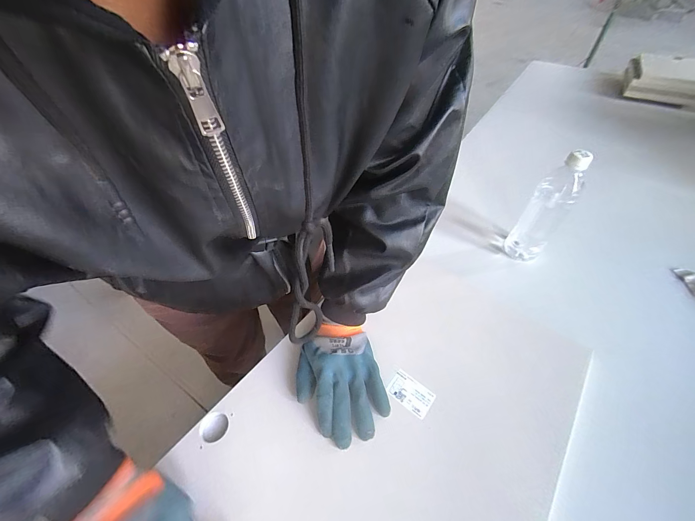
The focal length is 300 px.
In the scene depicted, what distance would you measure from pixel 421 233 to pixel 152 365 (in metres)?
1.40

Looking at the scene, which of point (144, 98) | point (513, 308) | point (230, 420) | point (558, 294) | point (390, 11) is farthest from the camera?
point (558, 294)

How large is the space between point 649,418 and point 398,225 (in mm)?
832

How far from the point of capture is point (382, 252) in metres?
0.35

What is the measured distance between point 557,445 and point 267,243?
43.1 centimetres

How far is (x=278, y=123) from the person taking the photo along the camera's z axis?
0.19 metres

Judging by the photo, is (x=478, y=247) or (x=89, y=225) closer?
(x=89, y=225)

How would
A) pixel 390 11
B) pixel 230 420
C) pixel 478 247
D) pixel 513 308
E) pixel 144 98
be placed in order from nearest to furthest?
pixel 144 98 → pixel 390 11 → pixel 230 420 → pixel 513 308 → pixel 478 247

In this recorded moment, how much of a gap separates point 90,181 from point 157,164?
4.8cm

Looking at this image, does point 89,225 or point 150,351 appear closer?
point 89,225

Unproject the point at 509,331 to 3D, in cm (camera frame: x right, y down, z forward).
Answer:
(26.6, 11.6, 48.8)

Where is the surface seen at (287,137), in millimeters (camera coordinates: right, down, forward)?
(-40, -82, 199)

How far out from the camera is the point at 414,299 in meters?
0.56

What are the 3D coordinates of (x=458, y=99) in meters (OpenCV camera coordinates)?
(0.097, -0.140, 0.259)

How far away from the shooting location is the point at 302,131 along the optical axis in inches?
6.30

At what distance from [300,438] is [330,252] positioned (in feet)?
0.96

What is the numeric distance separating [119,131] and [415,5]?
168 millimetres

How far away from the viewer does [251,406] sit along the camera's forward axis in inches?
16.27

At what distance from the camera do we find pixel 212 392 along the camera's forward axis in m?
1.25

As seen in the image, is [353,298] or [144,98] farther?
[353,298]

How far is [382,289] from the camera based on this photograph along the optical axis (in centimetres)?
40.0

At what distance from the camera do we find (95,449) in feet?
0.92

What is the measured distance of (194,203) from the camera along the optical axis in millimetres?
175
